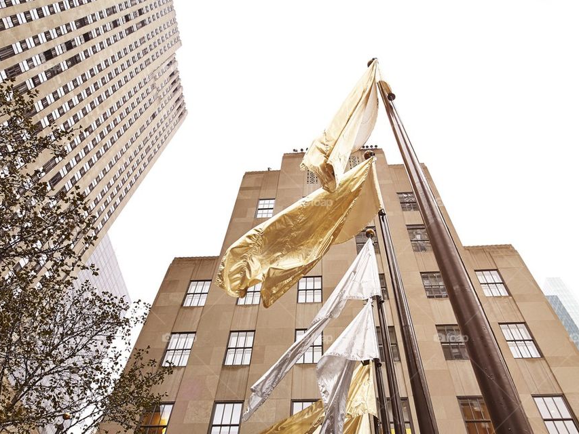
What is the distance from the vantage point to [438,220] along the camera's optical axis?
6.19 meters

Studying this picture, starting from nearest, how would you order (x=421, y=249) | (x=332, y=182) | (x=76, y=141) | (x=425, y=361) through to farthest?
(x=332, y=182), (x=425, y=361), (x=421, y=249), (x=76, y=141)

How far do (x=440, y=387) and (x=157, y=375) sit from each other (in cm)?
1083

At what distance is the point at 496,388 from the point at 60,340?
43.3 ft

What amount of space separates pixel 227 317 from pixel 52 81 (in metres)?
62.0

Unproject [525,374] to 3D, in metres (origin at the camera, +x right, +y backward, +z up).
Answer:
(9.86, -16.06, -6.58)

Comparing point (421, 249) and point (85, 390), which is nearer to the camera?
point (85, 390)

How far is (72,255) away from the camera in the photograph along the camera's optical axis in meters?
11.6

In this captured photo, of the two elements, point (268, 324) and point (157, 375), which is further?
point (268, 324)

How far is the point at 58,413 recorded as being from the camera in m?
12.2

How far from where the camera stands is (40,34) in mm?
61627

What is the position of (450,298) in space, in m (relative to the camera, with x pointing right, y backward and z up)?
(2.22, -5.34, -1.12)

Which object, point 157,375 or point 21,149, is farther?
point 157,375

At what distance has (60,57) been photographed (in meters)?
66.0

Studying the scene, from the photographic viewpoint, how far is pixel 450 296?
5.32 m

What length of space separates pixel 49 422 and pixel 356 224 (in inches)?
421

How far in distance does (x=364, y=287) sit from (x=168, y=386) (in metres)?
11.6

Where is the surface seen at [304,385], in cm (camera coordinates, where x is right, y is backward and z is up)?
(62, -1597, -687)

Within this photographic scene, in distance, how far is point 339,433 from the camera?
8.03 meters

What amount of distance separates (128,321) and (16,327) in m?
3.66

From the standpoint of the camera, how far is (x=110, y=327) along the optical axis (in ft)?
47.0

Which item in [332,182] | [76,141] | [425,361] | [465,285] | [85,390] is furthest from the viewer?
[76,141]

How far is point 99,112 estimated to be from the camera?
253 feet
